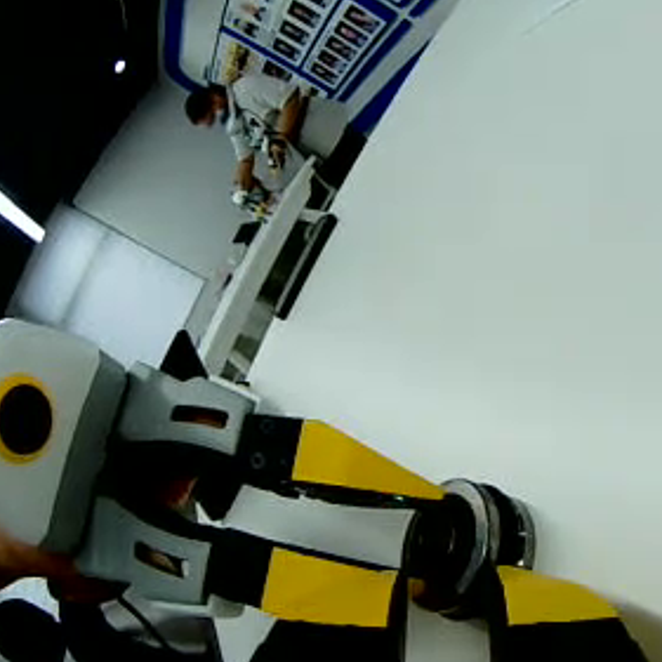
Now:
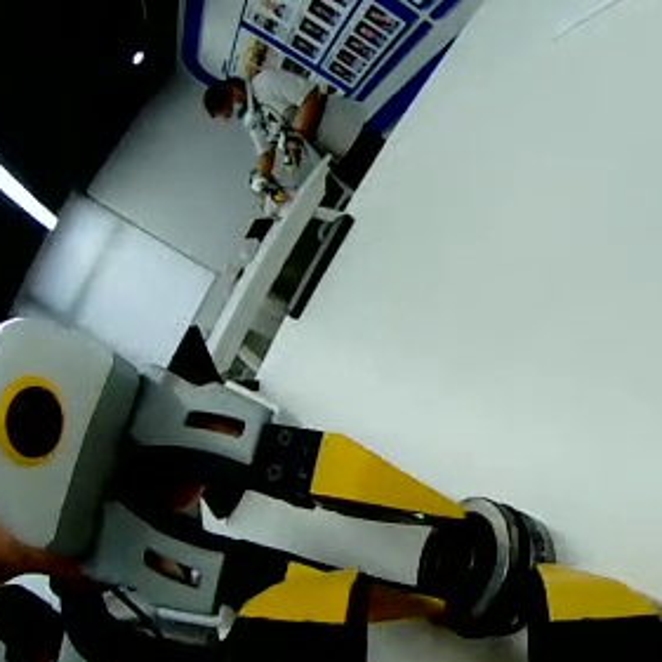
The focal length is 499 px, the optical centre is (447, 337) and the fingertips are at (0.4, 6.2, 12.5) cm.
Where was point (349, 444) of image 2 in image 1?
[330, 430]
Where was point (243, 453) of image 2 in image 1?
[227, 444]
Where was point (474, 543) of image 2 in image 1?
[455, 524]
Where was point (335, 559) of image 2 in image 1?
[323, 545]
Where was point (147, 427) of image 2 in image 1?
[134, 423]
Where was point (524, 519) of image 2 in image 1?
[504, 499]
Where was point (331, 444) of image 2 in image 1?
[311, 430]
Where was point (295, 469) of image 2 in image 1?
[277, 457]
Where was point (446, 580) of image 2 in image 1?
[427, 562]
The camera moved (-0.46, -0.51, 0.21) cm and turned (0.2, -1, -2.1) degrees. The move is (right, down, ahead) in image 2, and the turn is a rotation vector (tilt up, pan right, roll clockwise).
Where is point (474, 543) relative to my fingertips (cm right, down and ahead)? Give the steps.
In image 1: (455, 524)
Lens distortion: too large to triangulate
Depth by eye ≈ 13.3 cm
Right of the camera ≈ 0.8 cm
Down from the camera ≈ 5.8 cm
Offset = (right, down, depth) - fingertips = (0.8, 5.8, 13.3) - (0.4, 6.2, 12.5) = (0.4, -0.4, 0.8) cm
Between the fingers? maybe
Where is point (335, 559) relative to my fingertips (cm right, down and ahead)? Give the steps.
In image 1: (323, 545)
Lens distortion: too large to triangulate
Depth by eye ≈ 23.3 cm
Right of the camera ≈ -5.7 cm
Down from the camera ≈ 11.4 cm
Offset = (right, down, depth) - fingertips = (-5.7, 11.4, 23.3) - (0.4, 6.2, 12.5) = (-6.1, 5.2, 10.8) cm
Between the fingers? no
